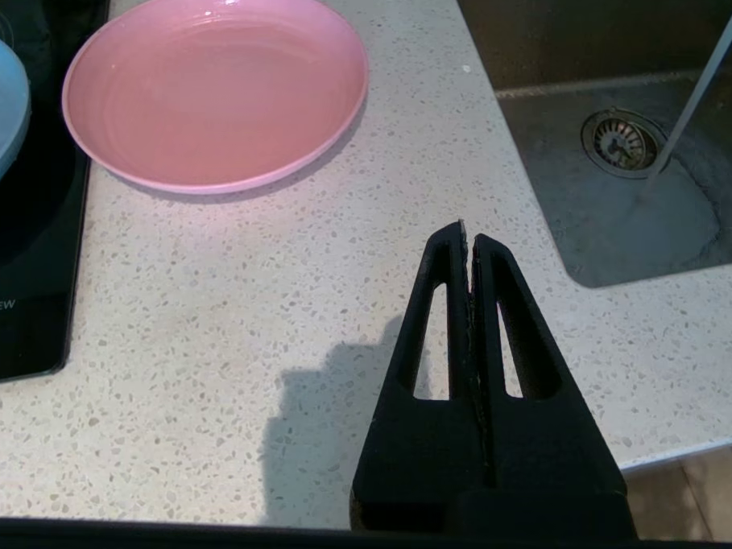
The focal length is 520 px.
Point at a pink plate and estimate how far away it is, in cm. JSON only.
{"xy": [216, 83], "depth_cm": 36.5}
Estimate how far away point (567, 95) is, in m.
0.683
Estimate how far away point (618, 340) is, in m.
0.286
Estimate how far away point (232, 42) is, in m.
0.386
